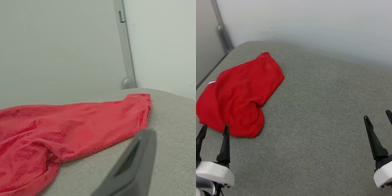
[request] quick check: the garment at pixel x=31, y=147 or the surface at x=28, y=6 closer to cam?
[reply] garment at pixel x=31, y=147
[request] I'd like the distance from the camera to the surface at x=35, y=17. Report lengths in centimeters. Number only.
[reply] 88.9
[request] Find the distance between the surface at x=37, y=32 and the camera. Report lengths in centimeters. Number only.
[reply] 90.2
[request] how much deeper in the frame is the surface at x=45, y=126 than the surface at x=28, y=189
Report lengths in centimeters. Number only.
[reply] 11.1
[request] Compute the depth of the surface at x=37, y=18 in camera coordinates. Report lengths in centimeters. Number only.
[reply] 89.1
